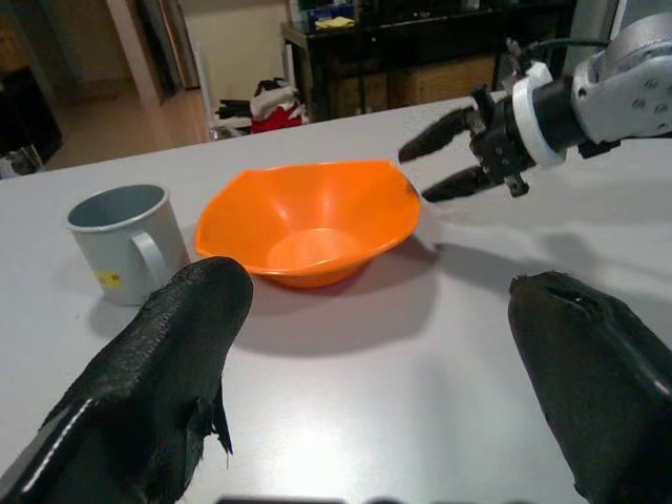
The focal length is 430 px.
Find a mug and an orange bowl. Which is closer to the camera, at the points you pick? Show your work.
Mug: pixel (124, 228), depth ~ 31.7 cm
Orange bowl: pixel (305, 225), depth ~ 43.0 cm
Depths: 31.7 < 43.0
Closer: mug
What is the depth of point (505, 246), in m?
0.384
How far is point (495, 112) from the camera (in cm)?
31.2
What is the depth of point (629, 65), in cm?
24.4
